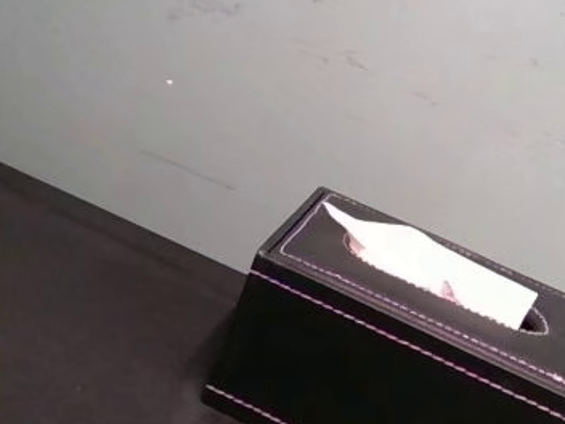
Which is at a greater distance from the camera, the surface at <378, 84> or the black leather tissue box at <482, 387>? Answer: The surface at <378, 84>.
